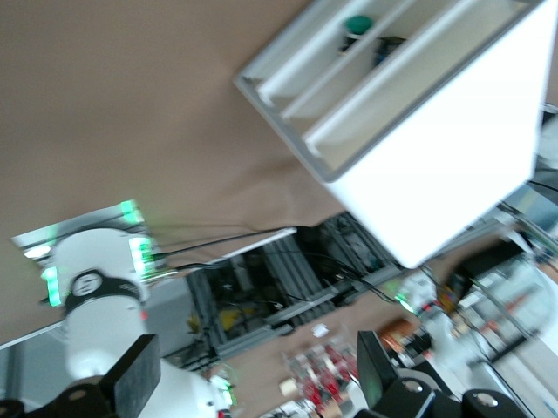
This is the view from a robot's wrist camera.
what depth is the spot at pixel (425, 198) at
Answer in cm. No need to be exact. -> 49 cm
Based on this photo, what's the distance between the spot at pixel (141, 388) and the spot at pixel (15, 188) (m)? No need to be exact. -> 0.52 m
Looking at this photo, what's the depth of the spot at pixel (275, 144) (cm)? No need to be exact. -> 67 cm
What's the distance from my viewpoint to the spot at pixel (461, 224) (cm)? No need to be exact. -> 61 cm
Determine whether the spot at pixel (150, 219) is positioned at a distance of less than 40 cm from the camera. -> nope
